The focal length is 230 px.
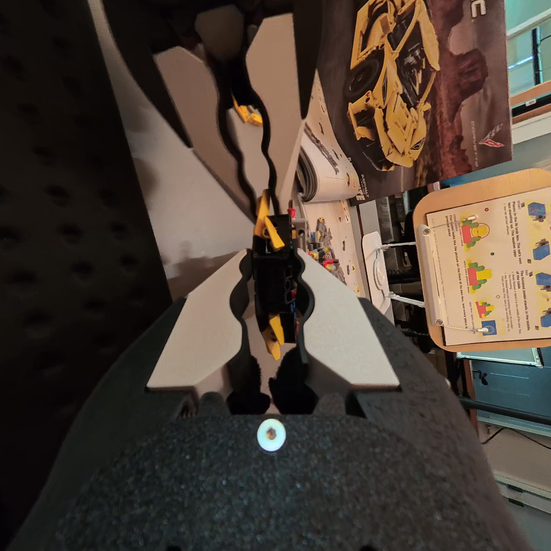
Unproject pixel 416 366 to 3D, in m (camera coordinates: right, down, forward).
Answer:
(0.041, 0.027, 0.068)

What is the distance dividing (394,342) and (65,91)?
21.2cm

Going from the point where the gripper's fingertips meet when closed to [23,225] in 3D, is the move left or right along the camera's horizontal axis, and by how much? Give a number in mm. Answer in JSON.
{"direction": "left", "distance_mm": 125}

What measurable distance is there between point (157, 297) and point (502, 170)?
13.992ft

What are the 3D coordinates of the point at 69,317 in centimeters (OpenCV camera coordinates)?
(-11.2, 2.3, 12.5)

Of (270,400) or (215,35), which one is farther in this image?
(270,400)

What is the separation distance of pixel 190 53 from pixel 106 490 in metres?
0.156

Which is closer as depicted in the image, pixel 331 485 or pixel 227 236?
pixel 331 485

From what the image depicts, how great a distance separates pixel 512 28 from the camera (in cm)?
247.9

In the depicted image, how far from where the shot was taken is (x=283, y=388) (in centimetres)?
21.5

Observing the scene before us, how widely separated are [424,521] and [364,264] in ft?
1.853

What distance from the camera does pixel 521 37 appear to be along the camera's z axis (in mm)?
3050

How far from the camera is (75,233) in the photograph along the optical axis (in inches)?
5.14

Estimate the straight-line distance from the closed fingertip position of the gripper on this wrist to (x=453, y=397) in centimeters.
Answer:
11.4

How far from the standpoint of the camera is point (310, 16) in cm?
10.3

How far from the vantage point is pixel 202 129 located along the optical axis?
0.410ft

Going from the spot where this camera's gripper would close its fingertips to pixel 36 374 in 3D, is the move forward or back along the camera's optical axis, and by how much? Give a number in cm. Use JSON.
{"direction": "back", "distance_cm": 3.9}

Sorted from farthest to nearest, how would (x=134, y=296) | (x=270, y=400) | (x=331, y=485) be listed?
(x=270, y=400) > (x=134, y=296) > (x=331, y=485)

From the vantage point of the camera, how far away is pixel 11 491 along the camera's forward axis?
10.5 centimetres

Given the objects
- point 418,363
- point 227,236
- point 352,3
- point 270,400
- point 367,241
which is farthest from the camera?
point 367,241

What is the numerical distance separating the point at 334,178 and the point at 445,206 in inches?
10.19

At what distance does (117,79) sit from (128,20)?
101 millimetres

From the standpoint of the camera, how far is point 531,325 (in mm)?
453

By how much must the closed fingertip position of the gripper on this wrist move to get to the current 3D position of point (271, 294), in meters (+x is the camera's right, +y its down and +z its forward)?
(-0.001, 0.027, -0.009)

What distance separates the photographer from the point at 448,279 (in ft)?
1.561

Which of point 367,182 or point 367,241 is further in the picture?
point 367,241

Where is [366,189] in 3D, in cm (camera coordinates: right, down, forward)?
(19.6, -18.4, 49.6)
